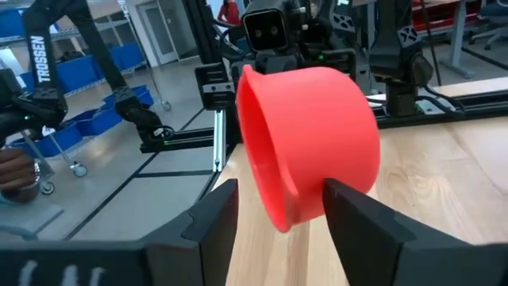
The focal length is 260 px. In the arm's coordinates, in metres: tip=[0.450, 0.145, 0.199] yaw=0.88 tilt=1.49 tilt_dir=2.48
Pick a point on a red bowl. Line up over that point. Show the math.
Red bowl: pixel (313, 136)
Going straight down, the gripper lands at: (279, 187)
Gap right in the image ≈ 0.020 m
Gap up in the image ≈ 0.011 m
Image right, in the arm's axes = (cos(yaw), sin(yaw)) = (cos(0.88), sin(0.88)) = (0.637, 0.771)
Image up, in the arm's axes = (-sin(yaw), cos(yaw)) = (-0.771, 0.637)
Move = gap right · image right + gap up · image up = 0.020 · (0.637, 0.771) + 0.011 · (-0.771, 0.637) = (0.004, 0.022) m
New position = tip + move = (0.450, 0.145) + (0.004, 0.022) = (0.454, 0.167) m
Length of the move = √(0.004² + 0.022²) = 0.022 m
Lined up to begin with (within 0.02 m)? 0.022 ≥ 0.02, so no
